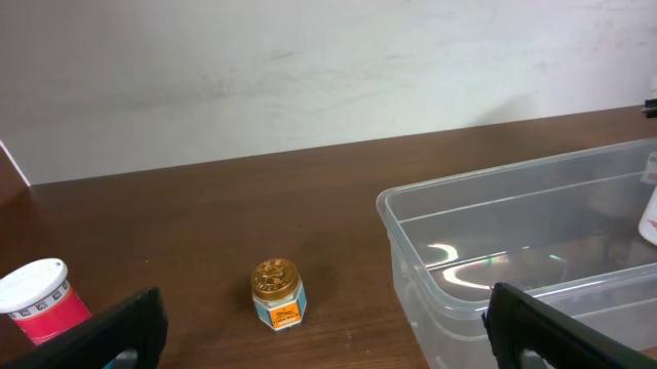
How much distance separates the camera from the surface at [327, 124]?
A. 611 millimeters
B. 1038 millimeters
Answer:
A
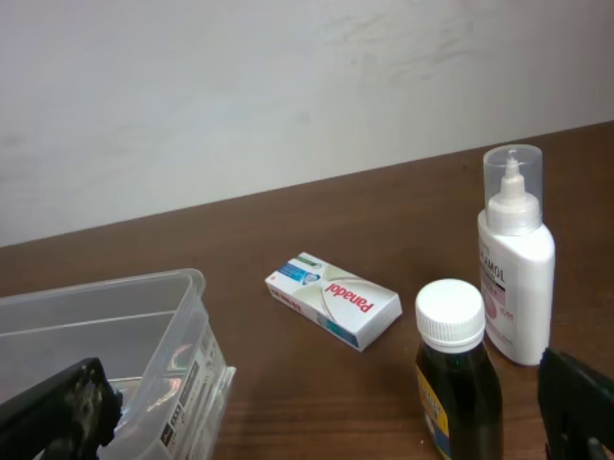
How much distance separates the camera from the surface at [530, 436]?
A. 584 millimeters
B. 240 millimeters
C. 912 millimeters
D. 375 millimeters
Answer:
B
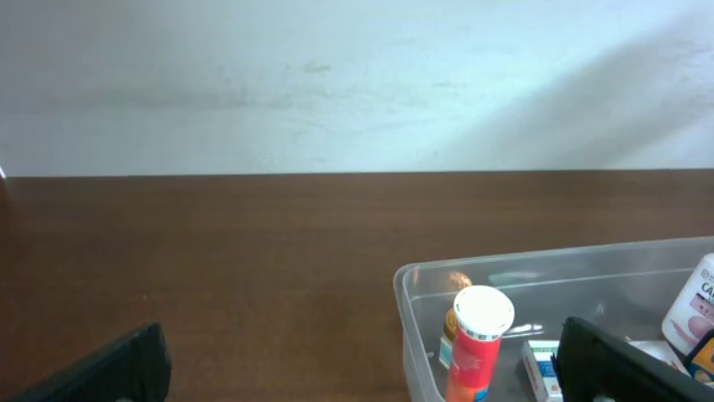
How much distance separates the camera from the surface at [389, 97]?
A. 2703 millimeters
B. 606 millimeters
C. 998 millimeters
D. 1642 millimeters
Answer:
B
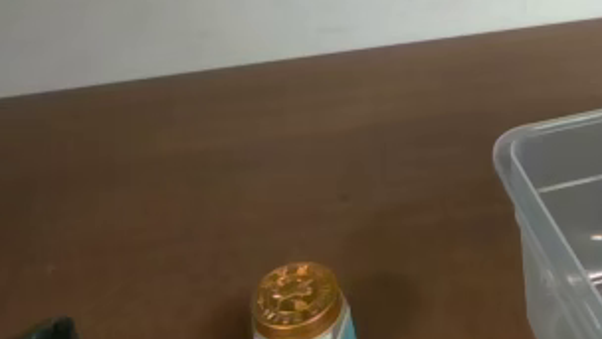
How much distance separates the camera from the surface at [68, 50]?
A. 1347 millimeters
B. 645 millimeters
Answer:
B
